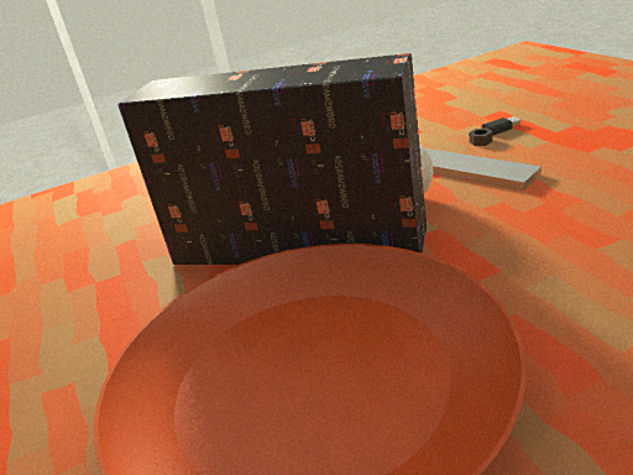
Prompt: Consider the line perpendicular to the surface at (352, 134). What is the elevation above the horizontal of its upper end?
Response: around 0 deg

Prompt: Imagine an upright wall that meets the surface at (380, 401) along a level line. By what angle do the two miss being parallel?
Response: around 90 deg

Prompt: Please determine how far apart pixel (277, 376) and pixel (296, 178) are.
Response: around 13.6 centimeters

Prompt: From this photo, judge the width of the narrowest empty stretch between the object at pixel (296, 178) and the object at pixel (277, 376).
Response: around 0.8 centimeters

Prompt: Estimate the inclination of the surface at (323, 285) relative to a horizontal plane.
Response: around 23 deg

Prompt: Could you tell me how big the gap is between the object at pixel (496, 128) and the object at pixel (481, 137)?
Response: around 0.4 centimeters

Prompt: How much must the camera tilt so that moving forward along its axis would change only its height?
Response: around 60 deg

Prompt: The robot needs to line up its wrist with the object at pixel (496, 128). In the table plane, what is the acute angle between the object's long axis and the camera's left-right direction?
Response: around 22 deg

